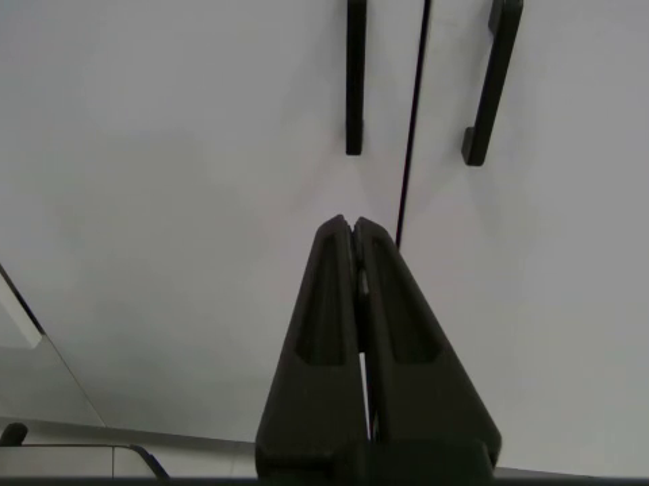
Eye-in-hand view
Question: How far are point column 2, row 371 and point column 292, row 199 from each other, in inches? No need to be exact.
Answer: Approximately 19 in.

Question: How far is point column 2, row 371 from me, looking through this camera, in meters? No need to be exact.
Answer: Approximately 0.56 m.

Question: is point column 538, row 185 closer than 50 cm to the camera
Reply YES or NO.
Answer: YES.

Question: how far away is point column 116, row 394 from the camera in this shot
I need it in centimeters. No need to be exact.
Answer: Approximately 56 cm.

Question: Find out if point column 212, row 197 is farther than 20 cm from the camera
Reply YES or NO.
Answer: YES.

